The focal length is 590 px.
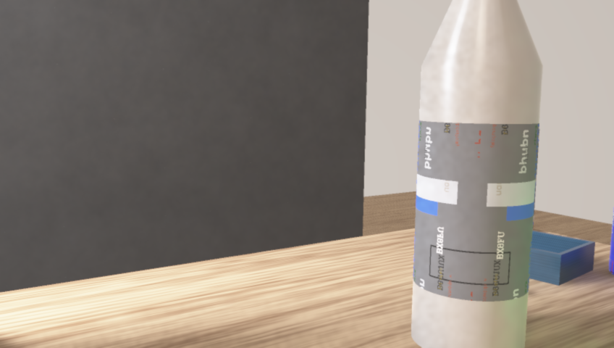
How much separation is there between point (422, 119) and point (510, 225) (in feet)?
0.284

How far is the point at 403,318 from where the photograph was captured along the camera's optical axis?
17.41 inches

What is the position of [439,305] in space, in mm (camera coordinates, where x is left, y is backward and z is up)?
(-85, -376, -84)

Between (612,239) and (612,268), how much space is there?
0.088ft

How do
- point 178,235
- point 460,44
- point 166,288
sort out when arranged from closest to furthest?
point 460,44 < point 166,288 < point 178,235

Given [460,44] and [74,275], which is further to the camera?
[74,275]

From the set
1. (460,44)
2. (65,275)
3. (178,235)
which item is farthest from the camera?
(178,235)

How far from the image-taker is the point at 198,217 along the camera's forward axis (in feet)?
2.894

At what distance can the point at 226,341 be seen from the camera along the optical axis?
396 millimetres

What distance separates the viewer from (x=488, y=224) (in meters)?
0.358

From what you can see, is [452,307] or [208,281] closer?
[452,307]

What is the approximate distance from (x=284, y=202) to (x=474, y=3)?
0.640 metres

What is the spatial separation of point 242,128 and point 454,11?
0.573m

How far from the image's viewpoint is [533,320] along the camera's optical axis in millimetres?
443

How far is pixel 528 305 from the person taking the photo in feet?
1.556

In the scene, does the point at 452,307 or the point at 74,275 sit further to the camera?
the point at 74,275

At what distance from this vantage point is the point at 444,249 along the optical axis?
1.213 ft

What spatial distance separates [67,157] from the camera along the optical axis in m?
0.767

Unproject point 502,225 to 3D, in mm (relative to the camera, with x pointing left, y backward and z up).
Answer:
(-120, -359, -31)

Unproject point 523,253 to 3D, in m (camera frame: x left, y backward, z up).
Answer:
(-0.137, -0.370, -0.050)

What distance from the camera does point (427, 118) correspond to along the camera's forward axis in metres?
0.375

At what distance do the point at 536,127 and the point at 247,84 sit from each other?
0.596 m

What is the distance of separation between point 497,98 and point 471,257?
98 mm
